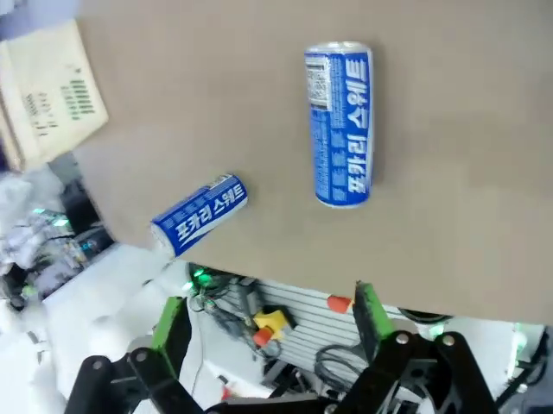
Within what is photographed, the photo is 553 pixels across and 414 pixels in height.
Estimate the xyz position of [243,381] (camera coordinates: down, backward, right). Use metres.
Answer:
(0.541, -0.906, -0.109)

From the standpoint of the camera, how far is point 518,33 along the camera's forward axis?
0.142 metres

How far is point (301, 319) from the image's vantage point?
74.7 centimetres

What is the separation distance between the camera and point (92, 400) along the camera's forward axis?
0.072 metres

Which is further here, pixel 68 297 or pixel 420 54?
pixel 68 297

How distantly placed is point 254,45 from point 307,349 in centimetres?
76.9

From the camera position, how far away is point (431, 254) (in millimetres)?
285

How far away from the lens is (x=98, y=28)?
0.432 metres

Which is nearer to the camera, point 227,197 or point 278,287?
point 227,197

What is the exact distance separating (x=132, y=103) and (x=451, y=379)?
1.813 feet

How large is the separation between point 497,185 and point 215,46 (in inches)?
12.43

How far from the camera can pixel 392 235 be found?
30.4 cm

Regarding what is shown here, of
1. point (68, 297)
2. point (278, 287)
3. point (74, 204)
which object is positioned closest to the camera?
point (278, 287)

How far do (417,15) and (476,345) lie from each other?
0.444m

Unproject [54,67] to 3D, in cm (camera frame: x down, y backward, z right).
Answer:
(-28.4, -45.0, -43.1)

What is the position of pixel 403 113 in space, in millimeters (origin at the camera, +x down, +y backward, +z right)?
(-83, -235, 104)

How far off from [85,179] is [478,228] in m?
0.988

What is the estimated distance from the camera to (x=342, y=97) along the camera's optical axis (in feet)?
0.704

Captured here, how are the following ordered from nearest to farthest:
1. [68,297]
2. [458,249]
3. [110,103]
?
[458,249] < [110,103] < [68,297]

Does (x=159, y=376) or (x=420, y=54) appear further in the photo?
(x=420, y=54)

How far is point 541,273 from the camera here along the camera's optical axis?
8.38 inches

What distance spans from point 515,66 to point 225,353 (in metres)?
1.078

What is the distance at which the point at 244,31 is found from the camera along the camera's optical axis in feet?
0.928
